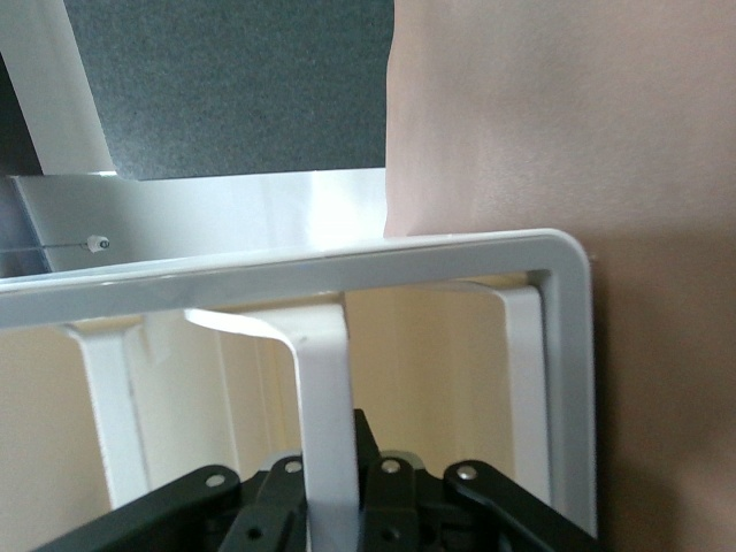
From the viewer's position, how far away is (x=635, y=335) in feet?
0.437

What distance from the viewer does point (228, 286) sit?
129 millimetres

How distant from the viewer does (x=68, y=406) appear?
0.657 ft

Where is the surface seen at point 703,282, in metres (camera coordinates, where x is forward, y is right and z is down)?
(0.107, 0.081, 0.000)

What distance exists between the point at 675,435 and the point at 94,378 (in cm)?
16.8

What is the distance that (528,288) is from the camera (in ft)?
0.480

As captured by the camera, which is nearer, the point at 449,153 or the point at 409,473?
the point at 409,473

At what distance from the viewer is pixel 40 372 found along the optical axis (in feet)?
0.607

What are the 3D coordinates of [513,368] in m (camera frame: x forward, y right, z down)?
(0.153, 0.049, 0.030)

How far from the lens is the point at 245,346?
26.2cm

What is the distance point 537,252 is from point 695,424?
6.1 centimetres

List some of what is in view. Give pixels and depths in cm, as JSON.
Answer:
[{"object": "white upright bar", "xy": [328, 426], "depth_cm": 11.3}]

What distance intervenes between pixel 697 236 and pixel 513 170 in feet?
0.355

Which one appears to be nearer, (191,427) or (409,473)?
(409,473)

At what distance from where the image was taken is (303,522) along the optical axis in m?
0.106

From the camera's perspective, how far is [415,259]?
0.133 m

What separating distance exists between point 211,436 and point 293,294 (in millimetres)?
129
